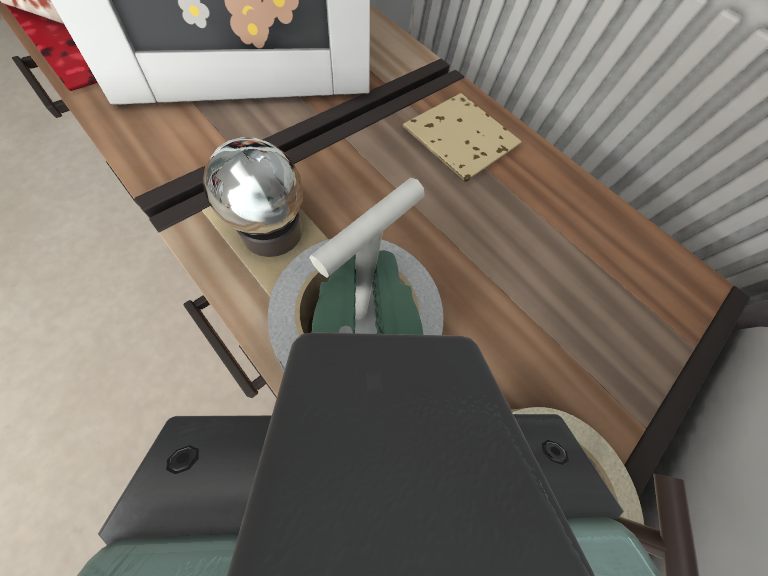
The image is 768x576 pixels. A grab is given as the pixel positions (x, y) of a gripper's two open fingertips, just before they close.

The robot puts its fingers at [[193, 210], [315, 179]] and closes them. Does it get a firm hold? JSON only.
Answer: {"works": true}

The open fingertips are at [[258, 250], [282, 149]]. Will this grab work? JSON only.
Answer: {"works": true}

